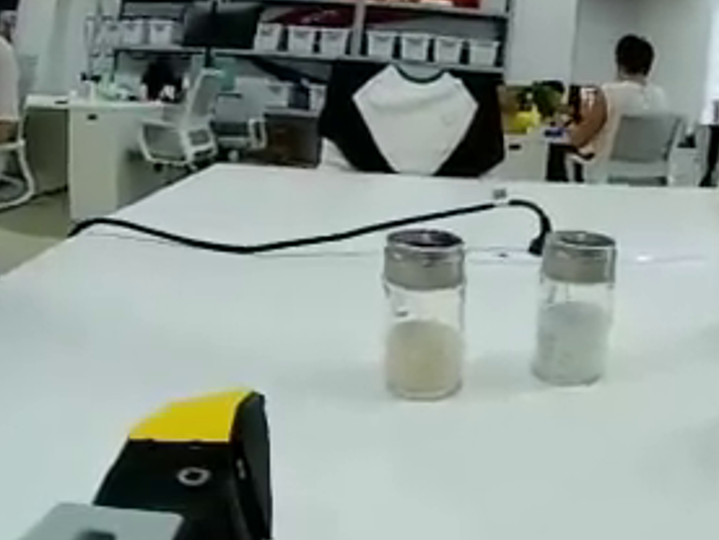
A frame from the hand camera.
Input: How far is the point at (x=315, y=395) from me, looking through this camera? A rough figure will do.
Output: About 31 cm
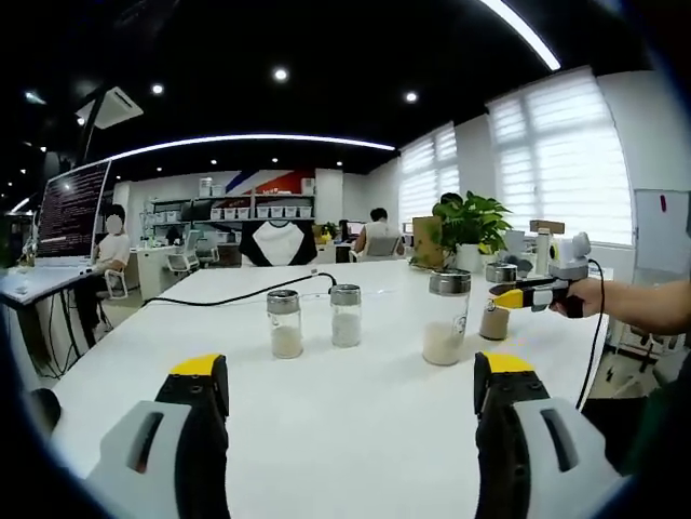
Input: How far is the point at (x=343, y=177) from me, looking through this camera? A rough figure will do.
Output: About 551 cm
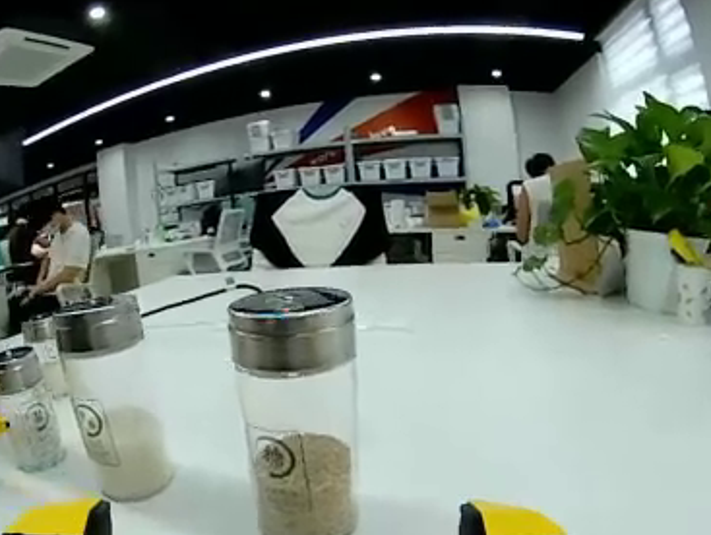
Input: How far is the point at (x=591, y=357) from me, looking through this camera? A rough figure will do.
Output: About 39 cm
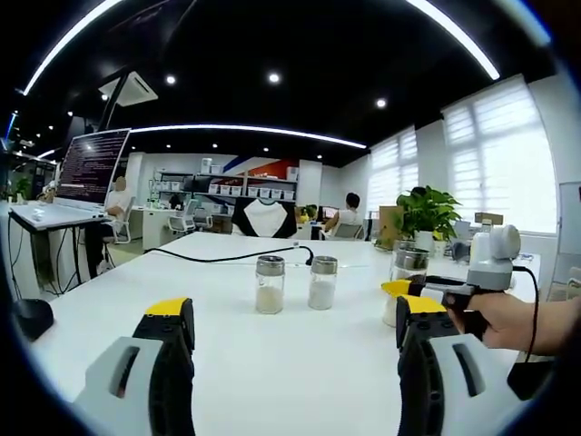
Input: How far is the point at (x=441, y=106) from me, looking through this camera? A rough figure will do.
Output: About 187 cm
